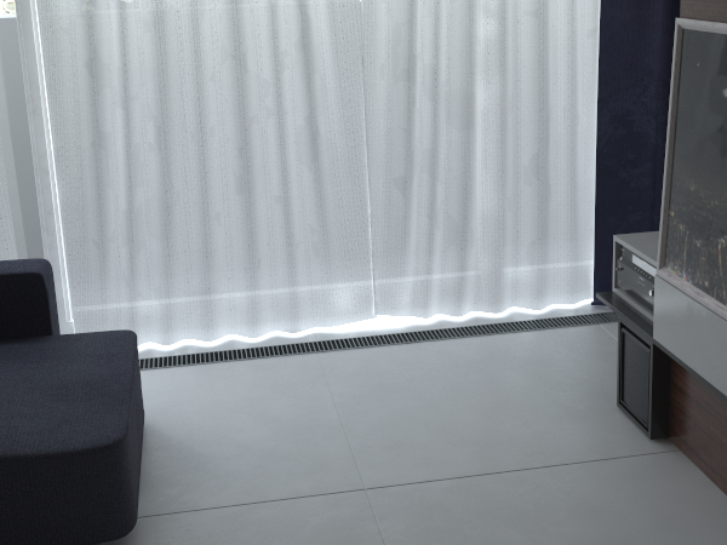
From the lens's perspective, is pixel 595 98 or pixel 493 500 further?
pixel 595 98

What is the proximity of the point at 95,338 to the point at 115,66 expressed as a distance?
3.41 feet

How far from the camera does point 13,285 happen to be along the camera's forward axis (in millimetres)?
3269

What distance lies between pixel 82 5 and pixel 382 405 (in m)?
1.68

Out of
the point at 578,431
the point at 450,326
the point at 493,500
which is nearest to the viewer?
the point at 493,500

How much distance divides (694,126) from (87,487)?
1.75m

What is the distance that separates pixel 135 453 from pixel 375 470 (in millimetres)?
658

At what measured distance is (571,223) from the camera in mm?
4163

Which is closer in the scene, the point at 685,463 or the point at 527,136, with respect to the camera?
the point at 685,463

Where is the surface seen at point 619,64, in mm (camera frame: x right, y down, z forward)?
(971, -787, 4004)

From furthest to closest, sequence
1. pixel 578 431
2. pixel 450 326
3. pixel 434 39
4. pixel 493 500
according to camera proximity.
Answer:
pixel 450 326, pixel 434 39, pixel 578 431, pixel 493 500

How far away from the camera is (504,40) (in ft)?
12.8

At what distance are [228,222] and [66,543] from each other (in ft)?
5.26

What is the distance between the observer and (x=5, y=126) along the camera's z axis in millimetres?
3861

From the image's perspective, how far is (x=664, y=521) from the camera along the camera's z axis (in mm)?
2687

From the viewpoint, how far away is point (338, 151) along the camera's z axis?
12.9 feet

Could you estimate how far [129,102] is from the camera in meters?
3.74

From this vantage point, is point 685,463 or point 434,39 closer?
point 685,463

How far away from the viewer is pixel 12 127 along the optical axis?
152 inches

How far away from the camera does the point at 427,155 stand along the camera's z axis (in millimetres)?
3996

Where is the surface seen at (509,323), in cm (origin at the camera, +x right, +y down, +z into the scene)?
(56, 20, 411)

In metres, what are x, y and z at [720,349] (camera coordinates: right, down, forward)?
(0.88, 0.19, 2.62)

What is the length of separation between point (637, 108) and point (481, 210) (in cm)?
71
